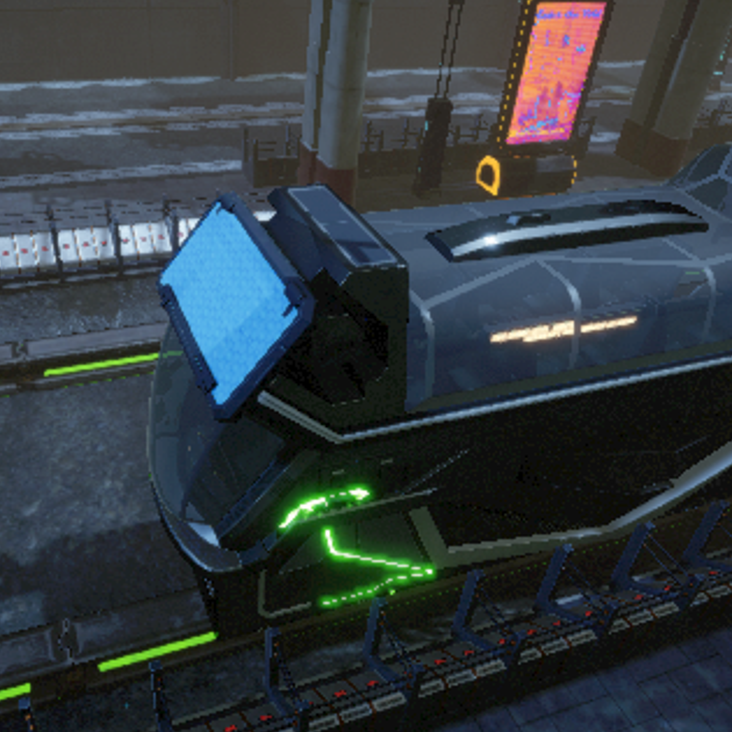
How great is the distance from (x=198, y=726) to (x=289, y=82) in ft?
84.4

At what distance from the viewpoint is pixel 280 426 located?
6.54m

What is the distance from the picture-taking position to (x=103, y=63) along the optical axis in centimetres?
2662

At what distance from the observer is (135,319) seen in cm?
1545

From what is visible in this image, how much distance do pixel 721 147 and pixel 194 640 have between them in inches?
974

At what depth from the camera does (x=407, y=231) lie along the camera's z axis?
8.96m

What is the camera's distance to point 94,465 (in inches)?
481

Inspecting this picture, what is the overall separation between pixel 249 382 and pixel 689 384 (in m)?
5.31

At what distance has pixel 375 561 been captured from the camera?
8821 mm

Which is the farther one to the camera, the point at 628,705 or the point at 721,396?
the point at 721,396

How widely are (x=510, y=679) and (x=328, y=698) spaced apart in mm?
2009

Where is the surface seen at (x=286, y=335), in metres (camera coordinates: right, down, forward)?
(-0.67, -0.23, 6.10)

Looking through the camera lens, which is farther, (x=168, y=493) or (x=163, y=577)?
(x=163, y=577)

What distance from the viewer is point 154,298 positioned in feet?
51.6

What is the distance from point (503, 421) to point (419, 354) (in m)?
1.83

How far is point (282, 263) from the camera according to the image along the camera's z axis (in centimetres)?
662

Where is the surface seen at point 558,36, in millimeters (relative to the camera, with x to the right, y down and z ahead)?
(8201, -14201, 34189)

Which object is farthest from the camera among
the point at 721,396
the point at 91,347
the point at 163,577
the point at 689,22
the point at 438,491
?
the point at 689,22

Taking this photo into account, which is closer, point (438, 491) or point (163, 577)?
point (438, 491)

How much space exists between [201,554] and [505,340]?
3.77 metres

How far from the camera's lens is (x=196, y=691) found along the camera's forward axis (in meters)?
8.86

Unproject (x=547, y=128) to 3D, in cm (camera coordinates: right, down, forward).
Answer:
(607, -800, 2667)

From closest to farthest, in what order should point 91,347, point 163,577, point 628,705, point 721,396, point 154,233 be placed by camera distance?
point 628,705 < point 721,396 < point 163,577 < point 91,347 < point 154,233
